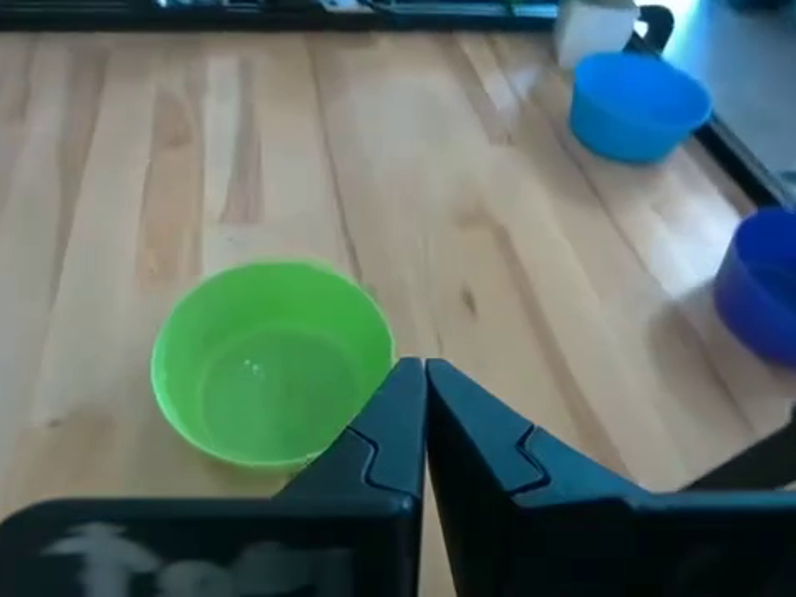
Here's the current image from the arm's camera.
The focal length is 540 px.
How wide is the bright blue bowl at (639, 105), for grasping purposes (m)? Answer: 0.112
Which is the far one, the green bowl at (274, 345) or the bright blue bowl at (639, 105)? Answer: bright blue bowl
